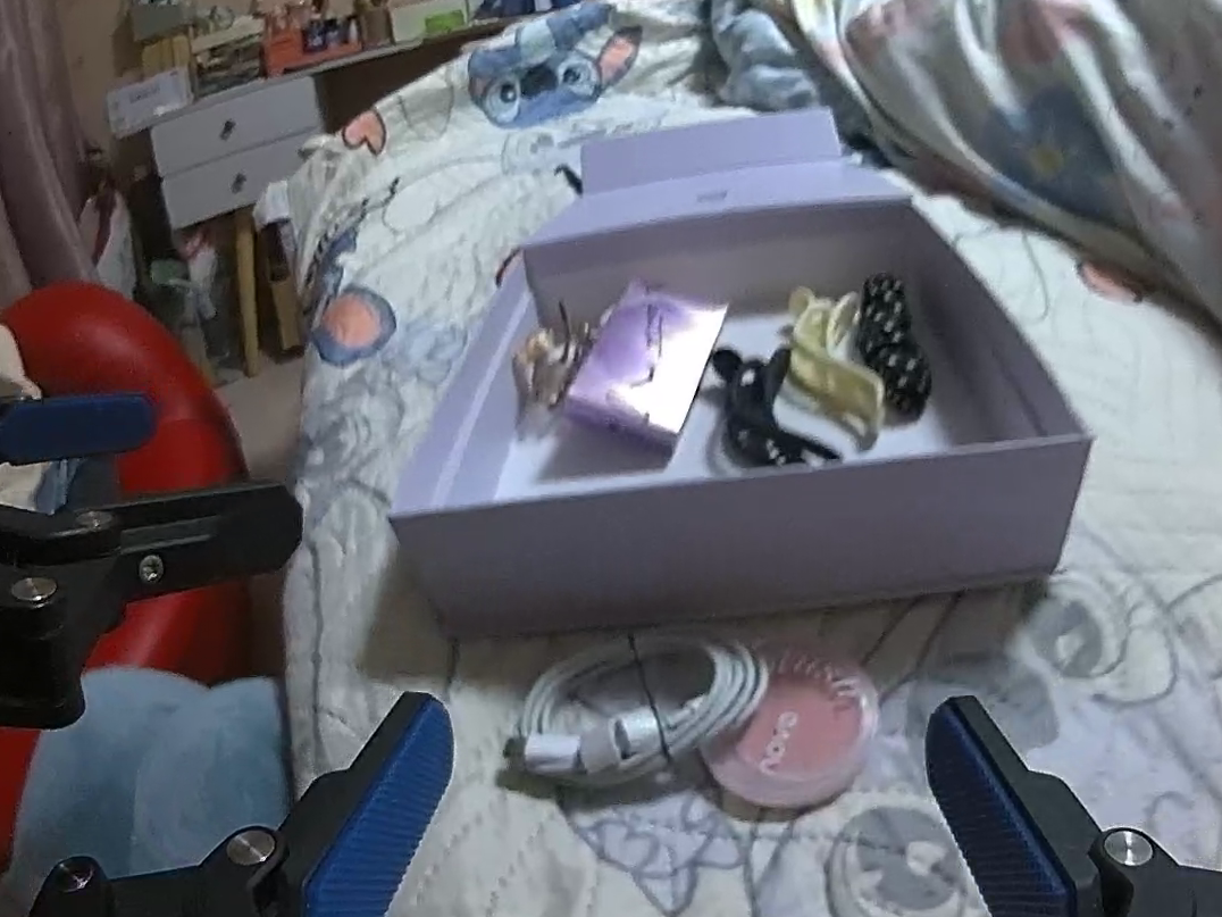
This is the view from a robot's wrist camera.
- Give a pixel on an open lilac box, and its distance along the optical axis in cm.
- (x=739, y=563), 21 centimetres
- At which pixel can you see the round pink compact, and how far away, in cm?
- (x=791, y=733), 20 centimetres
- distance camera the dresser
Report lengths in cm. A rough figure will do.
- 112 centimetres
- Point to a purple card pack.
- (x=649, y=364)
